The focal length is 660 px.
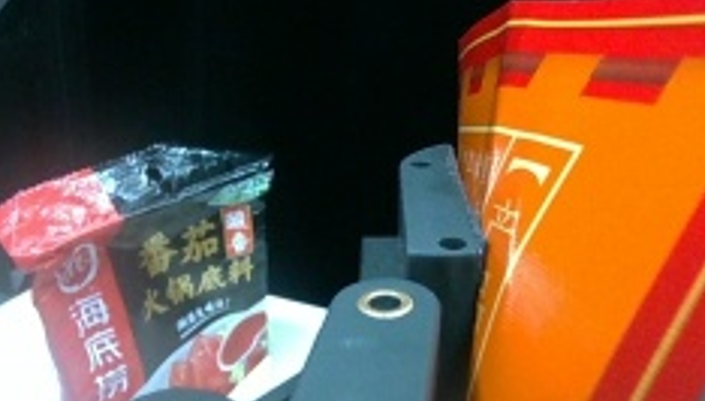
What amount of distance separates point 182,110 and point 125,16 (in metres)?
0.220

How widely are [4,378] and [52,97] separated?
1.054 meters

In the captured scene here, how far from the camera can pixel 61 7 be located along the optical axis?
4.501 feet

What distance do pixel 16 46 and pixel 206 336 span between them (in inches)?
46.94

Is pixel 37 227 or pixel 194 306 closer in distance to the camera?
pixel 37 227

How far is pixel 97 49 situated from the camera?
4.825 ft

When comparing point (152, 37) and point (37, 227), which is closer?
point (37, 227)

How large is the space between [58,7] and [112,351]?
120.4 cm

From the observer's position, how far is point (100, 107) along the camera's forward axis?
1512 mm

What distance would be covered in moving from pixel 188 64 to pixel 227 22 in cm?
13.2

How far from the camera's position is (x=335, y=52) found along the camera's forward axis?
1.257 meters

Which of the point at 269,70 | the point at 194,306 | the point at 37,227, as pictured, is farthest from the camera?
the point at 269,70

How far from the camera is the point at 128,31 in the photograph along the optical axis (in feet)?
4.689

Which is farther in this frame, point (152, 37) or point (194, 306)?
point (152, 37)

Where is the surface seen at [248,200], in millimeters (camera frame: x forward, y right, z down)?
(398, -60, 0)

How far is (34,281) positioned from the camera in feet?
0.996

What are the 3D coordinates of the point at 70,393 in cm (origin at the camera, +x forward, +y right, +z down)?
(33.7, -14.0, 9.7)

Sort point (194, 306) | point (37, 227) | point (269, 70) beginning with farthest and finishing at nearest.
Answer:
point (269, 70), point (194, 306), point (37, 227)

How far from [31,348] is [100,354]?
254 mm

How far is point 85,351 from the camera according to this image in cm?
33.7

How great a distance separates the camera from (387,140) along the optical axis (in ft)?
4.098

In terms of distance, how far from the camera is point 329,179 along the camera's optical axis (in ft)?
4.358

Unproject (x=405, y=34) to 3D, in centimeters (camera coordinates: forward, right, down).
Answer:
(118.8, 9.9, -29.7)
